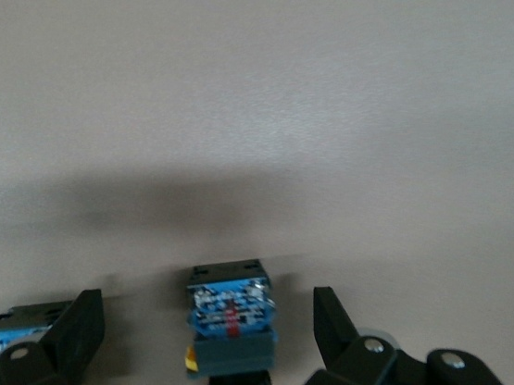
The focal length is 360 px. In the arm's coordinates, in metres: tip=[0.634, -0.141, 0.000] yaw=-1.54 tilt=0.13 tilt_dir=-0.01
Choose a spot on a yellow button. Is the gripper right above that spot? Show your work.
Yellow button: pixel (192, 360)
Where the gripper would land: (208, 294)
Offset right in the picture: about -0.006 m
Offset up in the picture: about -0.022 m
Picture right, in the arm's axes = (cos(yaw), sin(yaw)) = (cos(-1.54), sin(-1.54)) = (0.031, -1.000)
Picture up, in the arm's axes = (-sin(yaw), cos(yaw)) = (1.000, 0.031)
Move = offset right * picture right + offset up * picture up = -0.006 * (0.031, -1.000) + (-0.022) * (1.000, 0.031) = (-0.022, 0.005) m
Target = tip + move = (0.634, -0.141) + (-0.022, 0.005) = (0.612, -0.136) m
Distance to move = sqrt((-0.022)^2 + 0.005^2) = 0.023 m
Lined up (within 0.02 m)? 0.023 >= 0.02, so no
